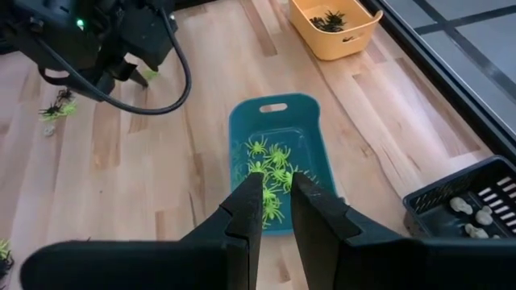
How far ahead along the tool axis is the teal bin at (285, 127) from the TCP? -> 230 mm.
Is the orange plastic bin at (332, 45) less than 600 mm from the gripper's fingertips? (yes/no) -> Yes.
Is the teal bin at (285, 127) right of the gripper or left of it? -> Right.
